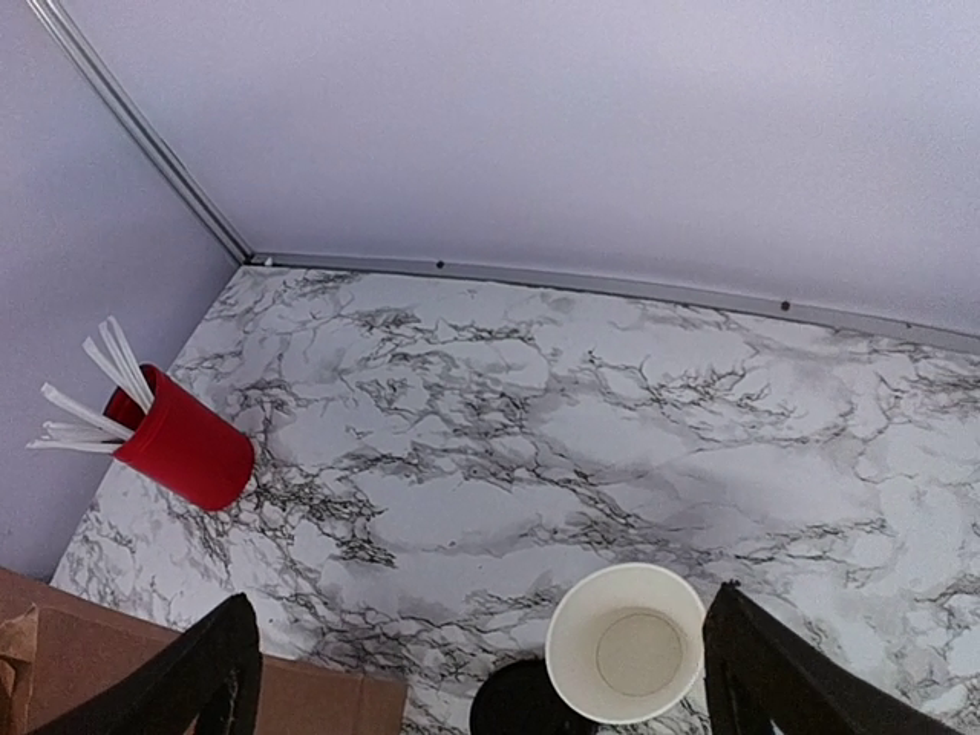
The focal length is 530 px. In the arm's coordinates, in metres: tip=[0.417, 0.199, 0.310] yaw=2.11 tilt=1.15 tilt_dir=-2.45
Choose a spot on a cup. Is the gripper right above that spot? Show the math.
Cup: pixel (607, 623)
Going straight down, the gripper lands at: (621, 683)
Error right in the image ≈ 0.000 m
Error up in the image ≈ 0.036 m
Image right, in the arm's axes = (cos(yaw), sin(yaw)) = (cos(2.11), sin(2.11)) = (-0.513, 0.858)
Image up, in the arm's axes = (-sin(yaw), cos(yaw)) = (-0.858, -0.513)
Move = error right × image right + error up × image up = 0.000 × (-0.513, 0.858) + 0.036 × (-0.858, -0.513) = (-0.031, -0.018) m
New position = tip + move = (0.417, 0.199) + (-0.031, -0.018) = (0.386, 0.181) m
Distance to move = √((-0.031)² + (-0.018)²) = 0.036 m
Lined up (within 0.02 m)? 0.036 ≥ 0.02, so no
